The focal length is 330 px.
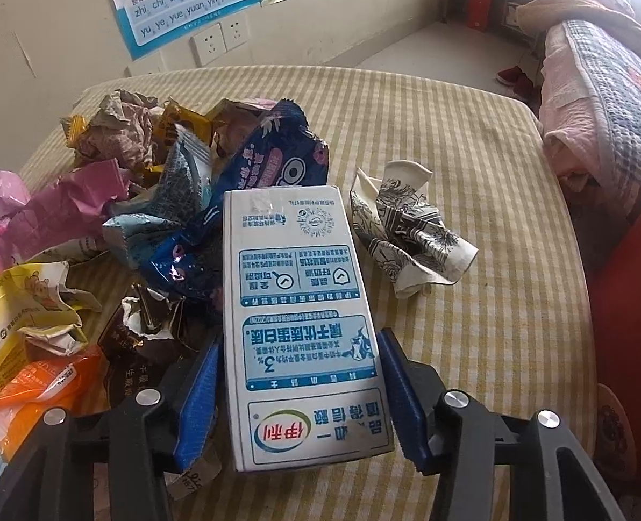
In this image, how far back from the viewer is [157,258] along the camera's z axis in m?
0.146

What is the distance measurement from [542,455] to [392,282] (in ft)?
0.368

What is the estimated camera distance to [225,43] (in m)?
0.681

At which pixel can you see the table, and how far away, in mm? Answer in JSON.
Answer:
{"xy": [489, 348], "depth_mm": 151}

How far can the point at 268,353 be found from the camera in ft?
0.337

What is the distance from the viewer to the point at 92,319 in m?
0.163

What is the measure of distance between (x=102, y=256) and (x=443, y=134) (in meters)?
0.269

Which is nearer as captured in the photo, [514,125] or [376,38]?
[514,125]

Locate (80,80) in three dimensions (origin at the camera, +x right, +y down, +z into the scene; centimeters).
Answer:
(-45.7, -34.7, 44.1)

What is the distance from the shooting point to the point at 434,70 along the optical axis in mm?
1199

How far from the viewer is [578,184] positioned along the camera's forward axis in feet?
0.711

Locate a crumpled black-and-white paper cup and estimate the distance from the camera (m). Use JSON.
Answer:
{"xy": [408, 230], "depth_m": 0.150}

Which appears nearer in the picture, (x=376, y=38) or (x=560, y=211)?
(x=560, y=211)

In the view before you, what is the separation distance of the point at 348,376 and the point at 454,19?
242.3 centimetres

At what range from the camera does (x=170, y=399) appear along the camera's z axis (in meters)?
0.076

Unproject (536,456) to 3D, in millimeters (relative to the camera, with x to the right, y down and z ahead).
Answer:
(51, 45, 54)

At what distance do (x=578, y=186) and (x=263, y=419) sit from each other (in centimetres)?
29.4

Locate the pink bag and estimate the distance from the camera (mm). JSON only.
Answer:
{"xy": [30, 213], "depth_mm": 152}

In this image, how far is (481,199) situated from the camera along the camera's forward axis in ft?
0.663

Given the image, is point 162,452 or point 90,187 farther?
point 90,187
